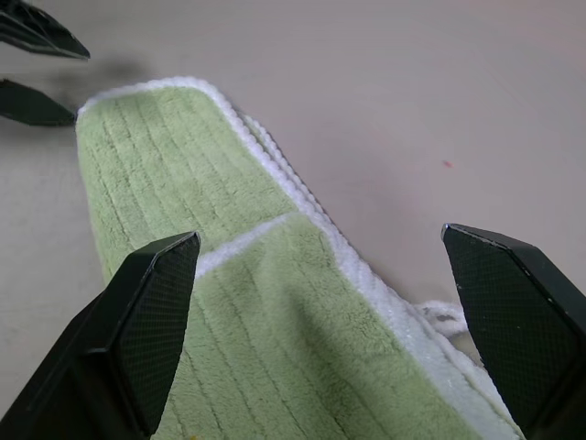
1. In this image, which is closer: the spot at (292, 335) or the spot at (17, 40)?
The spot at (292, 335)
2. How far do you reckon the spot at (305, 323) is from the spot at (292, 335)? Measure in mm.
~7 mm
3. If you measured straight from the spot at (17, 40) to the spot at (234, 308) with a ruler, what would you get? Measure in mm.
~213 mm
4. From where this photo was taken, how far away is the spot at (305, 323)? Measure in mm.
~144 mm
